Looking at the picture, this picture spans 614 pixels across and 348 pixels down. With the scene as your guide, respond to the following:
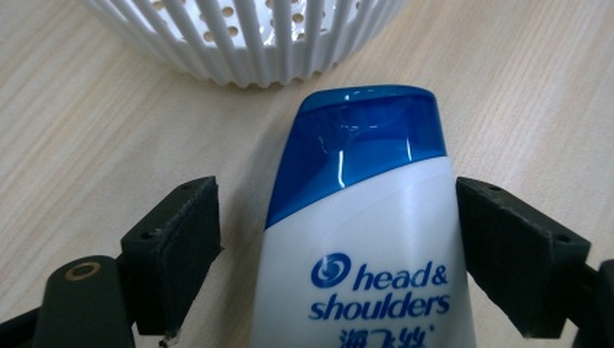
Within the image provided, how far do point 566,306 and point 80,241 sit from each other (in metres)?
0.14

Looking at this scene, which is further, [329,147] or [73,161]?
[73,161]

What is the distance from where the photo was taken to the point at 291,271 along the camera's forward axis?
78 millimetres

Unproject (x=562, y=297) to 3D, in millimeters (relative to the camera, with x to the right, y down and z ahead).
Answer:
(50, 24, 61)

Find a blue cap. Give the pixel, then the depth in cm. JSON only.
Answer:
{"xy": [369, 142], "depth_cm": 8.0}

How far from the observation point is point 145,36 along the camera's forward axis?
0.09 metres

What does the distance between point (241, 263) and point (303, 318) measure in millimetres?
39

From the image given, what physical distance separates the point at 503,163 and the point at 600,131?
1.63 inches

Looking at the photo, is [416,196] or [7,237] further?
[7,237]

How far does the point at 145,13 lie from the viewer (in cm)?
7.6

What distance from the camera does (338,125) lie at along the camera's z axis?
0.08 metres

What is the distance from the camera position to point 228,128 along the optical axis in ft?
0.38

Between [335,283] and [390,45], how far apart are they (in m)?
0.09

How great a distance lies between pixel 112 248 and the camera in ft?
0.35

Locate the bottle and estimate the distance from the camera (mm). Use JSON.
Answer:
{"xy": [362, 254], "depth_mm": 74}

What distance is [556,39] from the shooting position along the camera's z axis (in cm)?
12.6

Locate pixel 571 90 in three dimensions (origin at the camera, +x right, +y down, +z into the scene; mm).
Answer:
(103, -33, 122)

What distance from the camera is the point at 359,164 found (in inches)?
3.11
